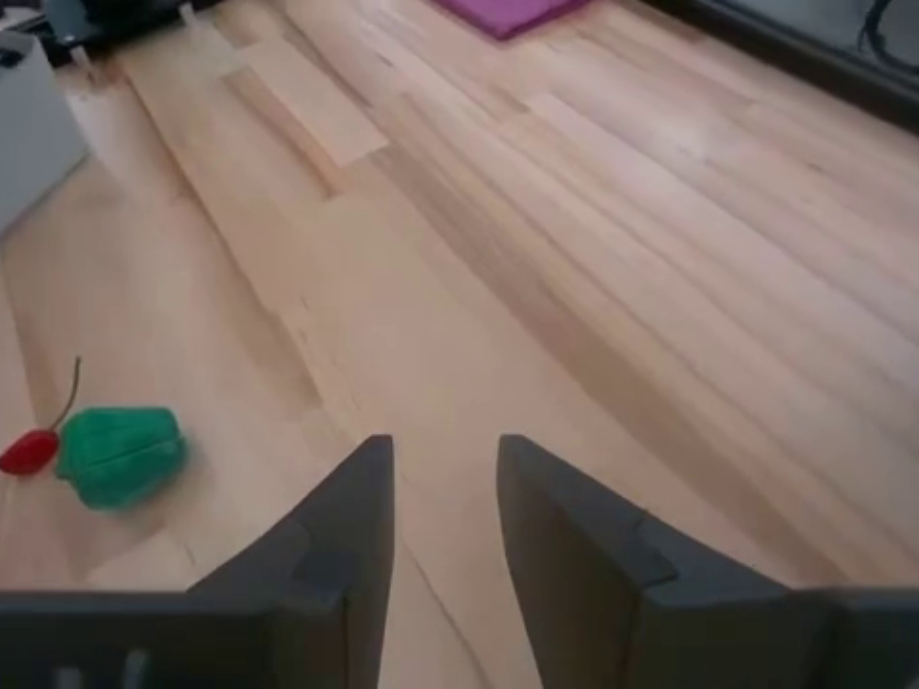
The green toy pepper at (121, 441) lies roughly 21.7 cm from the fingertips.
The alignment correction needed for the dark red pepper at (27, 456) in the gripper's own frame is 19.9 cm left and 10.6 cm down.
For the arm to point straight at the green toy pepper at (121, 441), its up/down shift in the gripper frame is 8.1 cm down.
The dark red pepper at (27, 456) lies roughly 28.8 cm from the fingertips.
